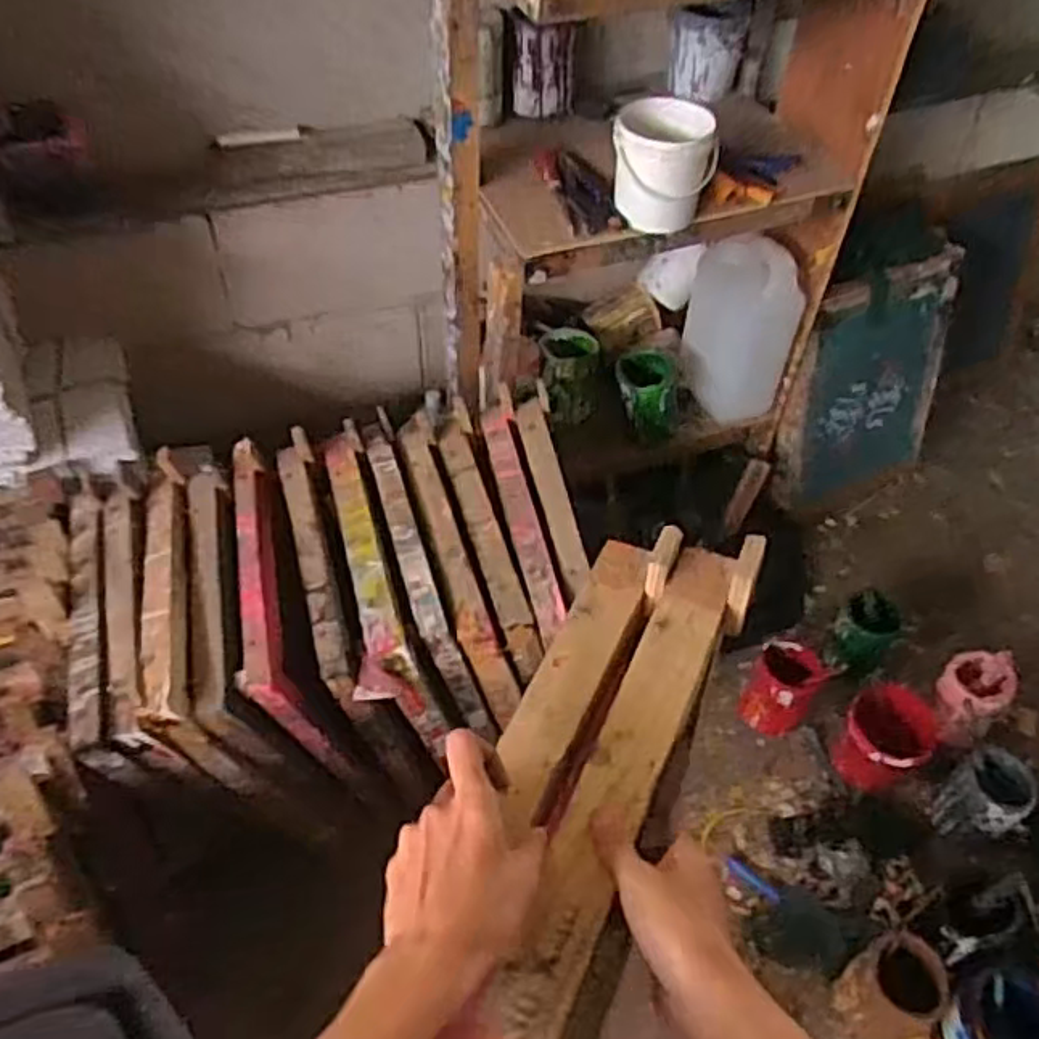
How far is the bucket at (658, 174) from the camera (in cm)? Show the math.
Edge pixels: (664, 96), (664, 235)
Actual size ≈ 17.6 cm
Apparent size = 235 − 96 = 139 px
Focal length ≈ 900 px
Distance = focal length × actual size ÷ apparent size = 900 × 17.6 ÷ 139 = 114.0 cm
